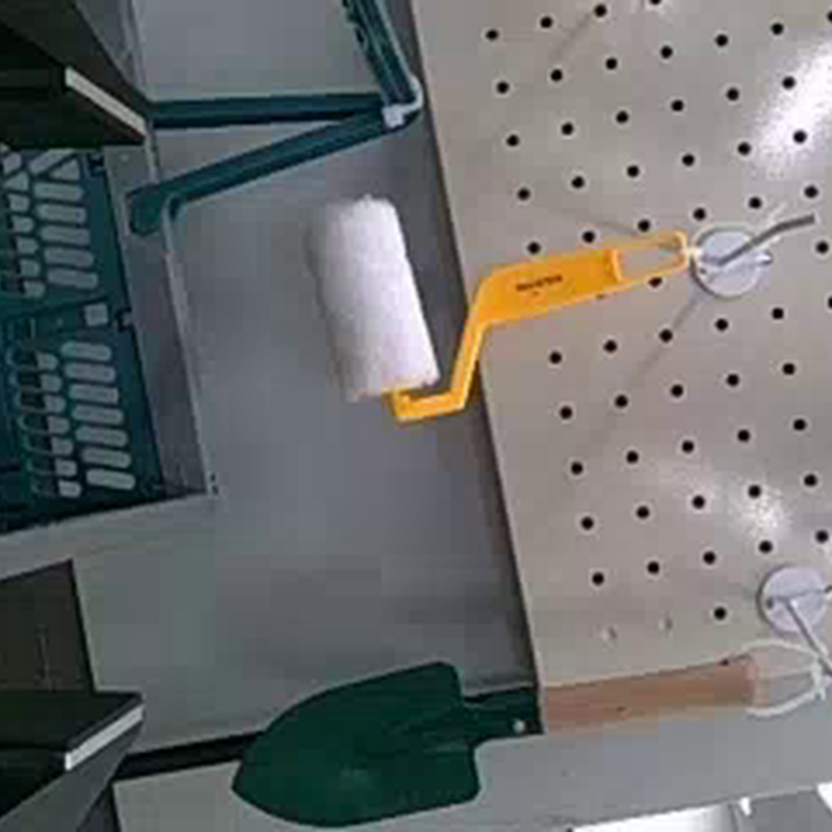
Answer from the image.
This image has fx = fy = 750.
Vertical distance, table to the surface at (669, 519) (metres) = 0.030
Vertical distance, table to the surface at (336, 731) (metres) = 0.121
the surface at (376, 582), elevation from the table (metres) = 0.000
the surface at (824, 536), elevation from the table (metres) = 0.028
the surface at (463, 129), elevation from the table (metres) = 0.030
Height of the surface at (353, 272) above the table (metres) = 0.119
